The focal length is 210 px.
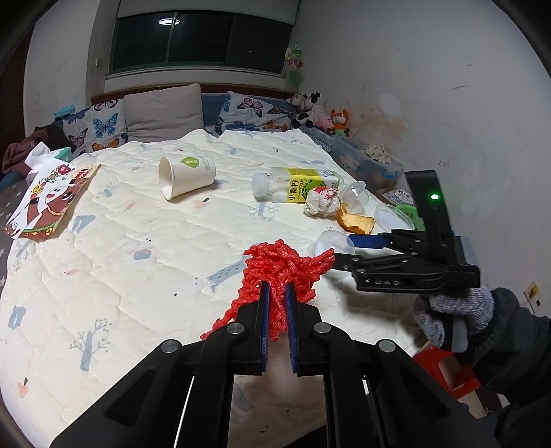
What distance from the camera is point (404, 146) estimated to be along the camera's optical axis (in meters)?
1.058

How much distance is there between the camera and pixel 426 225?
145mm

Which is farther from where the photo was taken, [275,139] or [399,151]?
[399,151]

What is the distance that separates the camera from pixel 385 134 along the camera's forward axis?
3.825ft

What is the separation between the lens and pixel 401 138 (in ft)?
3.496

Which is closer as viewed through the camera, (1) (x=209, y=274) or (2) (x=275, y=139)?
(1) (x=209, y=274)

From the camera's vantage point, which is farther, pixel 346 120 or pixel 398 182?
pixel 346 120

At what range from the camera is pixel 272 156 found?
0.534m

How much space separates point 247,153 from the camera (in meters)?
0.513

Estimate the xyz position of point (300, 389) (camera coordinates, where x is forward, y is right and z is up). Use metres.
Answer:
(0.151, 0.023, -0.137)

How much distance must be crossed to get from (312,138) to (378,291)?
5.221 feet

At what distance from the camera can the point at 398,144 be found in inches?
43.00

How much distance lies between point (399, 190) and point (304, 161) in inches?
35.44

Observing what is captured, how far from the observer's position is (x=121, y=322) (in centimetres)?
15.8

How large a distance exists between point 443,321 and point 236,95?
1776 millimetres

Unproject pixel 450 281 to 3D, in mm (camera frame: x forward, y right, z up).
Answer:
(133, 153, -41)

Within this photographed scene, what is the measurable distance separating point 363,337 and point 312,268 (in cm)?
11.8

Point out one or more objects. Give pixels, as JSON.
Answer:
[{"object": "red stool", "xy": [447, 370]}, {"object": "red foam net", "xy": [281, 267]}]
